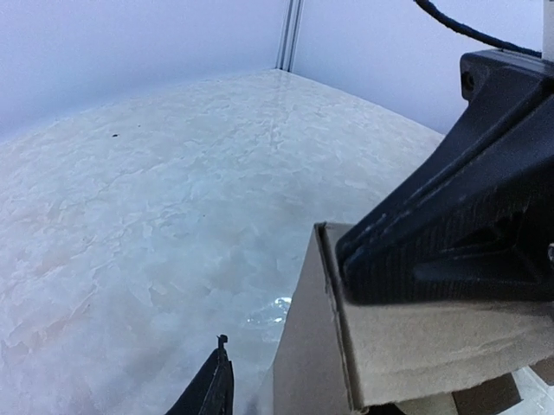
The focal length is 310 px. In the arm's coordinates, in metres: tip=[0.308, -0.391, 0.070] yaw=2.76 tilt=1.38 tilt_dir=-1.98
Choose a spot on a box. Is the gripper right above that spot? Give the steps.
Box: pixel (349, 358)
Going straight down, the gripper lands at: (263, 407)
Offset right in the image ≈ 0.010 m
Offset up in the image ≈ -0.015 m (measured in the arm's xy plane; from this camera angle, the point appears above the landing spot)
Image right, in the arm's axes = (cos(yaw), sin(yaw)) = (cos(2.76), sin(2.76)) = (-0.928, 0.372)
Image up, in the arm's axes = (-sin(yaw), cos(yaw)) = (-0.372, -0.928)
Move = offset right × image right + offset up × image up = 0.010 × (-0.928, 0.372) + (-0.015) × (-0.372, -0.928) = (-0.004, 0.018) m
New position = tip + move = (0.308, -0.391) + (-0.004, 0.018) = (0.304, -0.373) m
Length of the move = √((-0.004)² + 0.018²) = 0.018 m
Lined up (within 0.02 m)? 0.018 < 0.02, so yes
